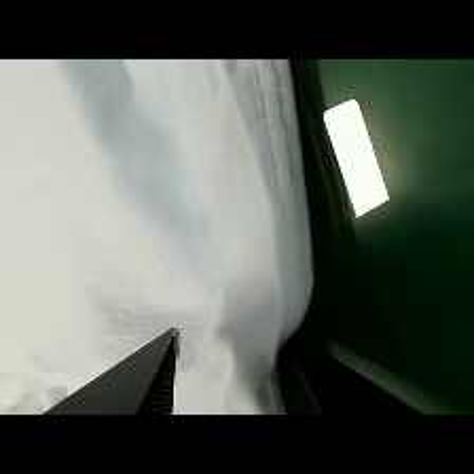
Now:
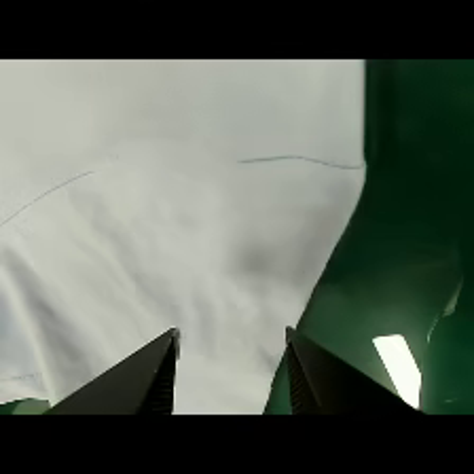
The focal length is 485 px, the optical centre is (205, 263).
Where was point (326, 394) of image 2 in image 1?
on the gripper
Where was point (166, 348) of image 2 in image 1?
on the gripper
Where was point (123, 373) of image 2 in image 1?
on the gripper
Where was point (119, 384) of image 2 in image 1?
on the gripper
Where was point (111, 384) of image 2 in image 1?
on the gripper
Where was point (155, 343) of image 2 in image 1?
on the gripper
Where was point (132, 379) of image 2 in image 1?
on the gripper
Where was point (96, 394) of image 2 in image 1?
on the gripper
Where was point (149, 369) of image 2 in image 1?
on the gripper
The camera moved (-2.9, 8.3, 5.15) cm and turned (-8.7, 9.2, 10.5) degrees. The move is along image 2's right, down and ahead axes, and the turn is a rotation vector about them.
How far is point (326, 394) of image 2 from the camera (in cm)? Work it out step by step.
Match in image 1: it moves with the camera, so can't triangulate
Depth ≈ 13.9 cm
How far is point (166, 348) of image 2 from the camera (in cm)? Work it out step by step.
Match in image 1: it moves with the camera, so can't triangulate
Depth ≈ 17.6 cm
